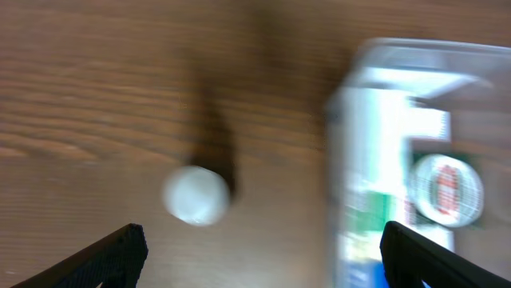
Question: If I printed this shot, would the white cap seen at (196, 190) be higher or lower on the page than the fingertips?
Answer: In the shot, the white cap seen at (196, 190) appears higher than the fingertips.

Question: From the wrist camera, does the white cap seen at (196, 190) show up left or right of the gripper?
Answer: Hmm, left.

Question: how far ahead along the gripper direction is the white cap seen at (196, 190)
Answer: Something like 4.6 cm.

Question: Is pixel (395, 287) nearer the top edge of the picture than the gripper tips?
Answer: No.

